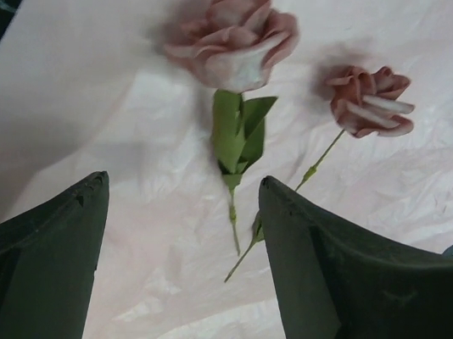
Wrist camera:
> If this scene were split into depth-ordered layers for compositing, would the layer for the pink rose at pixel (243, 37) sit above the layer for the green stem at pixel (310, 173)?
yes
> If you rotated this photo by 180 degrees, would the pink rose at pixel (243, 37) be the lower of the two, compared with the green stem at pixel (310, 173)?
yes
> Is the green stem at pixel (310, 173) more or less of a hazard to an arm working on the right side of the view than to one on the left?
more
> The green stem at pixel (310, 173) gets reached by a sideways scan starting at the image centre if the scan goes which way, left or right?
right
